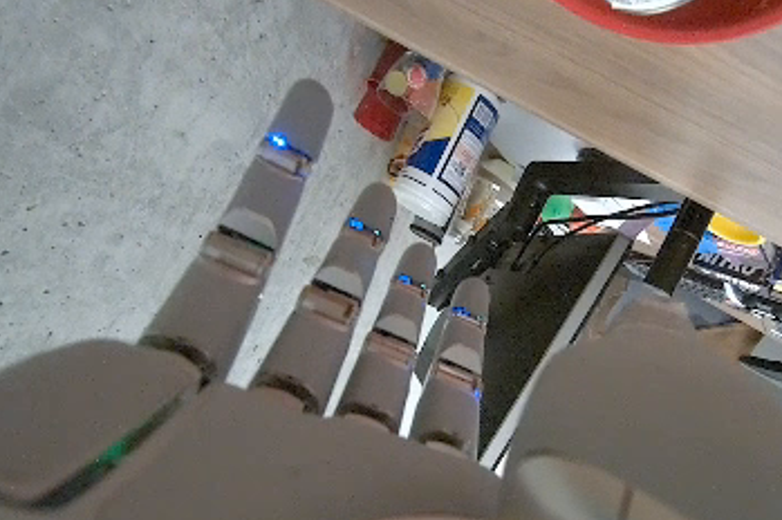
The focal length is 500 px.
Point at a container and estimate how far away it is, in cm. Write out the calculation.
Position in the image: (433, 180)
Endpoints: (422, 138), (476, 164)
Apparent span = sqrt((476 - 422)^2 + (164 - 138)^2) = 60 px
Real span ≈ 9.6 cm
Depth = focal length * real span / apparent span = 500 * 9.6 / 60 = 80.0 cm
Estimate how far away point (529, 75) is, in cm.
44.1
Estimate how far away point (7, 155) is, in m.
0.385
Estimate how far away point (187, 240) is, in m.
0.637
